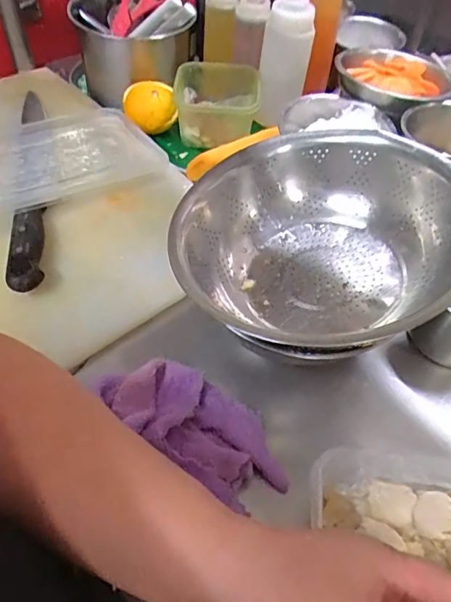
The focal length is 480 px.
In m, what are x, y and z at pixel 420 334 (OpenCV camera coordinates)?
(0.197, 0.034, 0.484)

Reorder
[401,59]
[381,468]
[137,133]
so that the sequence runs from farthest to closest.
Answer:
[401,59]
[137,133]
[381,468]

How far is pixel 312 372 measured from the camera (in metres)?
0.482

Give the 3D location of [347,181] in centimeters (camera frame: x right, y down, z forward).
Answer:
(12.7, -12.4, 50.1)

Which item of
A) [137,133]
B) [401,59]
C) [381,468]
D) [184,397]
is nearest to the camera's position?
[381,468]

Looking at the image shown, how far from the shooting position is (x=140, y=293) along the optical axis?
49.8 centimetres

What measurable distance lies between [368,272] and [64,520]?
35.1cm

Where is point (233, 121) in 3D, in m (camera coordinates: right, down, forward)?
(0.010, -0.242, 0.648)

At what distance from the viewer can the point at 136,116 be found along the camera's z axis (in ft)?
2.096

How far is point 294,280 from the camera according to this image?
0.475m

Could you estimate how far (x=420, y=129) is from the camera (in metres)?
0.579

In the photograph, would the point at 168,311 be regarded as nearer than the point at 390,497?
No

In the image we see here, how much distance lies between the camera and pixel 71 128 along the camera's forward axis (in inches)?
24.65

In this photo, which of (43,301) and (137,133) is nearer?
(43,301)

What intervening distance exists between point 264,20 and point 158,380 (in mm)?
509

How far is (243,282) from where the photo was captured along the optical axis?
48.0 cm

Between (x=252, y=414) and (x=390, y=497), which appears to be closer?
(x=390, y=497)

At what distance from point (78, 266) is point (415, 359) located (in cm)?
35.9

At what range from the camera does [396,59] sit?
632 mm

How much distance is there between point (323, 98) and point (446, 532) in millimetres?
489

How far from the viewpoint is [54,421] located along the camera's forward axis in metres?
0.246

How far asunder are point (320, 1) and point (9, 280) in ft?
1.740

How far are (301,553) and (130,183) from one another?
17.39 inches
